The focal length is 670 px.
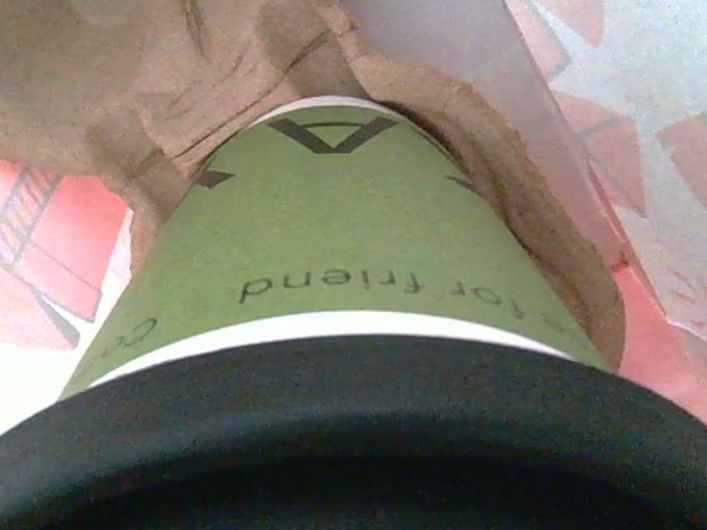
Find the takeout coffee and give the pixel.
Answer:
[348,254]

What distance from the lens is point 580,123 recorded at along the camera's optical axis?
0.591ft

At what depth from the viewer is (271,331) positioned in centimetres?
6.7

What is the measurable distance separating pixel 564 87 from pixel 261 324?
0.442 ft

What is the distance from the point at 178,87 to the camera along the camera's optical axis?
0.162 metres

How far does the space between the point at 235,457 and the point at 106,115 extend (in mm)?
131

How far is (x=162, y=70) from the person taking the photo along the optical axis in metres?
0.162

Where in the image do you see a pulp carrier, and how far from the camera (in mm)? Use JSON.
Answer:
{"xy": [60, 50], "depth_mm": 166}

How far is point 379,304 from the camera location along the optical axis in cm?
7.1

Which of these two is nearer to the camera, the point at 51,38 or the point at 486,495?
the point at 486,495

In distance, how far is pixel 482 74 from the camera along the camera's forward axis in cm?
17.4

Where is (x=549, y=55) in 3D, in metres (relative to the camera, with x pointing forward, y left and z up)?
(0.171, -0.049, 0.052)

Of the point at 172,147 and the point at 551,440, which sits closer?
the point at 551,440

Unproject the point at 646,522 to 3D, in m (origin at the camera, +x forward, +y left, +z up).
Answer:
(0.064, -0.029, -0.025)

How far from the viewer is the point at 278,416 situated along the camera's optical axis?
0.181ft

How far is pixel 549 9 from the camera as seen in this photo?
0.165m

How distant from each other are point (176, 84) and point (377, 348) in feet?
0.401

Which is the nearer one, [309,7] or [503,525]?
[503,525]
